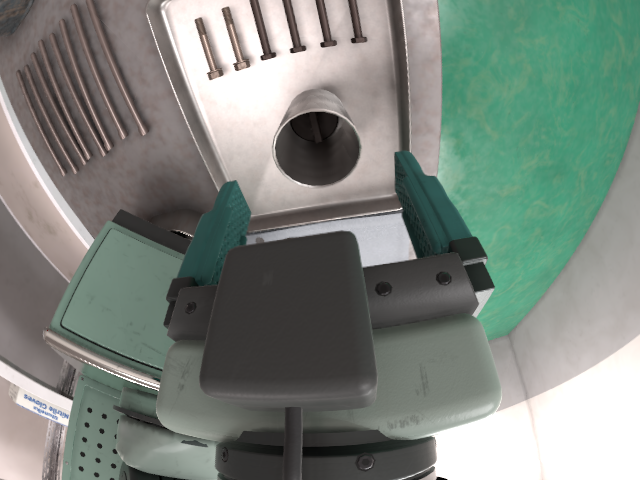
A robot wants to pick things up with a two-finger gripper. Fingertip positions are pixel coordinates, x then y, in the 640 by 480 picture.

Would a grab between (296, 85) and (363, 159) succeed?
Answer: Yes

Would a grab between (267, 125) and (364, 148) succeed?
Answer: Yes

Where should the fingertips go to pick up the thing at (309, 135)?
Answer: [[264, 138], [370, 136]]

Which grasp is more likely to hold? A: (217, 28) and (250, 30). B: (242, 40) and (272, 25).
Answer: A

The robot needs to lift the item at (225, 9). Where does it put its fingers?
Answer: [[219, 41], [250, 33]]

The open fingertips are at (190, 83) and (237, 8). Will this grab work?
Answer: No

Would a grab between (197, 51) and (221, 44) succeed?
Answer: Yes

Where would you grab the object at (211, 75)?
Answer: [[195, 52], [223, 43]]

